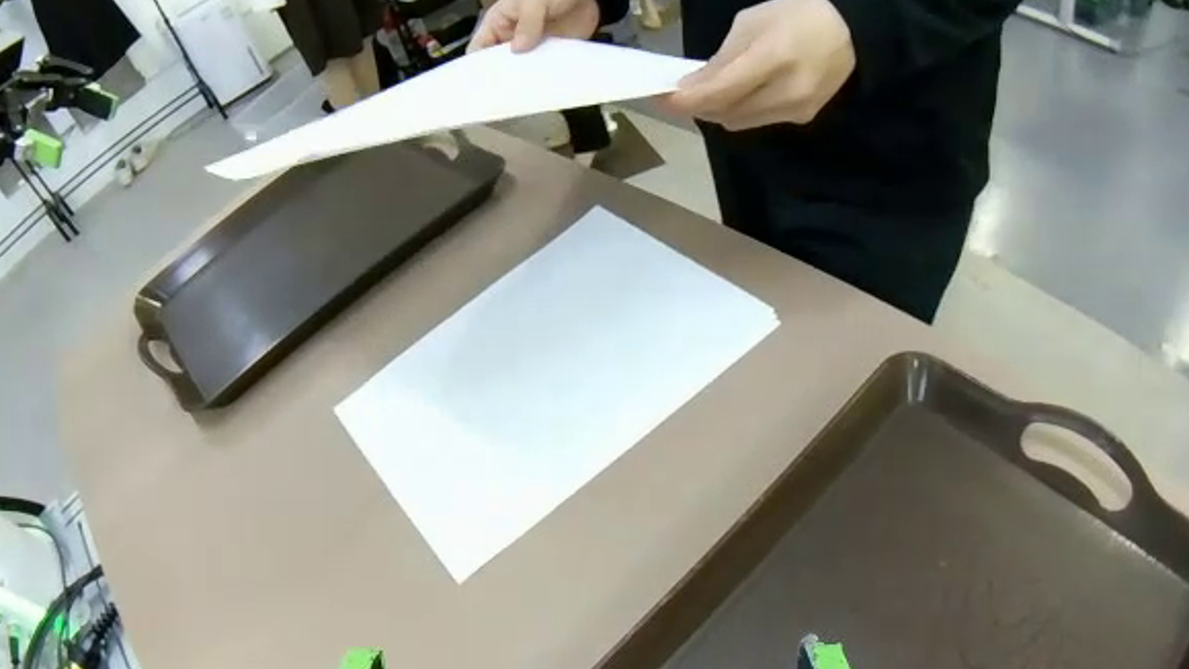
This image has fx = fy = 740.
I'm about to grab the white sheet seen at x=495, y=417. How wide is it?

300 millimetres

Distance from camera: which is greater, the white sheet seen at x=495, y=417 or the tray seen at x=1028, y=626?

the white sheet

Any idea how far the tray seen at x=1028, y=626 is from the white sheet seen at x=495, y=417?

388 millimetres

